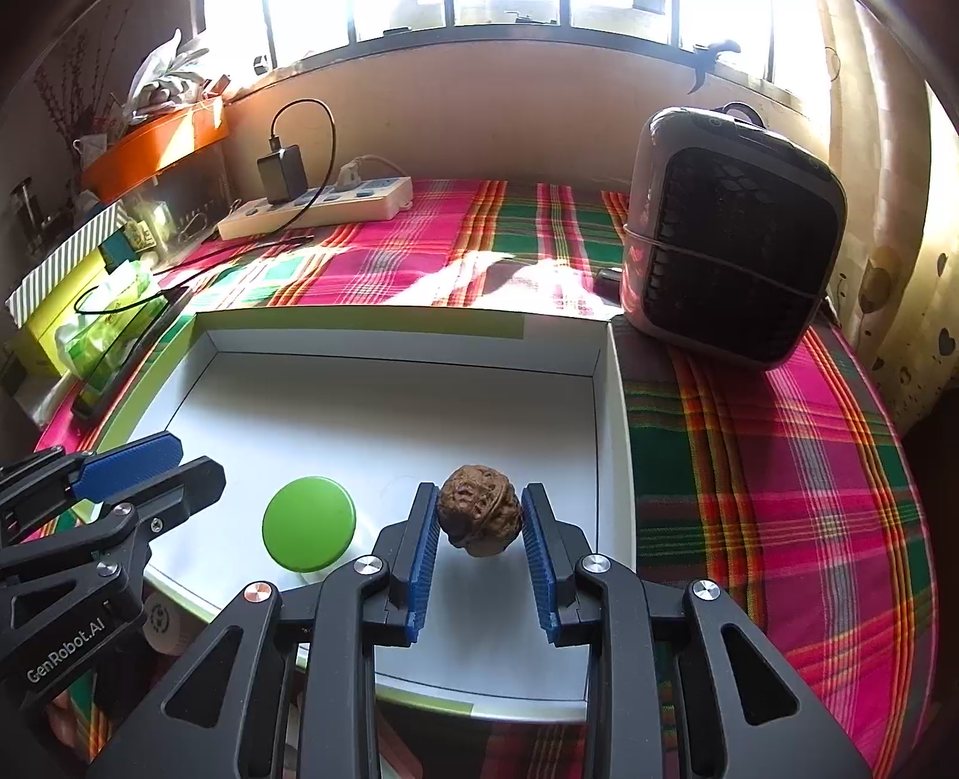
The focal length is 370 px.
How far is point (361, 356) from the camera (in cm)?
18.6
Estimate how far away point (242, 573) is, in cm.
11.6
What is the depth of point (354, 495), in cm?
14.0
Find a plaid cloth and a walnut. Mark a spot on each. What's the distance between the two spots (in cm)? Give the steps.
Plaid cloth: at (774, 485), depth ≈ 13.1 cm
Walnut: at (478, 507), depth ≈ 10.6 cm
Offset in the image plane ≈ 14.2 cm
Depth offset = 13.1 − 10.6 = 2.5 cm
Straight-line distance = √(offset in the image plane² + depth offset²) = √(14.2² + 2.5²) = 14.4 cm
